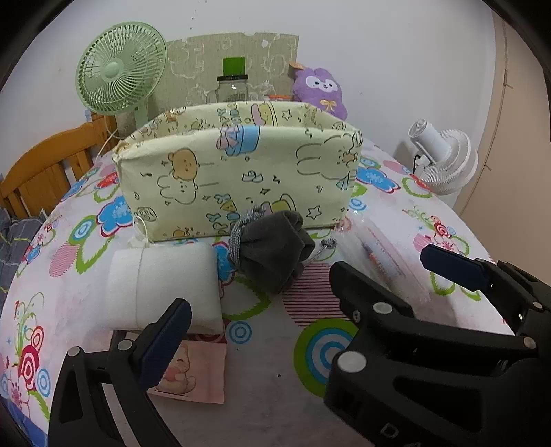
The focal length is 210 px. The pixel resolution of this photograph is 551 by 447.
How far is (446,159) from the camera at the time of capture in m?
0.52

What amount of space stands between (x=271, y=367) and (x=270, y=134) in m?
0.15

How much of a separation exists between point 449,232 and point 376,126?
1.950 ft

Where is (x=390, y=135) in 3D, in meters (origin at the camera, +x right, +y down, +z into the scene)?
(0.432, -0.403, 0.661)

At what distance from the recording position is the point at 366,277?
8.6 centimetres

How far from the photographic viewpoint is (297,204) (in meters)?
0.17

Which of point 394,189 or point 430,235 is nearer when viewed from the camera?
point 430,235

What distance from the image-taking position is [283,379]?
0.11 m

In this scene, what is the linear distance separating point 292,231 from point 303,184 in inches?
2.03

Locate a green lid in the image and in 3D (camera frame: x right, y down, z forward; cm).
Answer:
[234,66], at (-9.7, -38.8, 34.5)

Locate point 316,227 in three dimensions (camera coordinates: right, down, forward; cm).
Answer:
(3.9, -1.3, 20.6)

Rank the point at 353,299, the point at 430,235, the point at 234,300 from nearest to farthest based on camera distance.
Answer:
the point at 353,299 → the point at 234,300 → the point at 430,235

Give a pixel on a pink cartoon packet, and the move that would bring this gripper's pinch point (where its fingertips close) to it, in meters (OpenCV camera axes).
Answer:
[193, 371], offset (-0.049, 0.041, -0.032)

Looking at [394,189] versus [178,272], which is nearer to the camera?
[178,272]

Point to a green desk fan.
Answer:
(121, 76)

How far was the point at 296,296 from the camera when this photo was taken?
5.97 inches

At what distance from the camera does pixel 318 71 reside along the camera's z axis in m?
0.46

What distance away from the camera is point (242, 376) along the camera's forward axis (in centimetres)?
10.7

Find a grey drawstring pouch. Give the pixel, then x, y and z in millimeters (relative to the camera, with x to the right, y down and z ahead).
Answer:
(276, 251), at (-1, 7, 132)

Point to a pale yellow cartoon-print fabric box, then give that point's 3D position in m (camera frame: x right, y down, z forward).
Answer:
[241, 172], at (-0.026, -0.049, 0.144)

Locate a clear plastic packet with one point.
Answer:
(386, 265)

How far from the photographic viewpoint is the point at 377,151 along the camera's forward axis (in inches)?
16.04

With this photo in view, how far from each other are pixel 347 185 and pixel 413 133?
2.073 feet
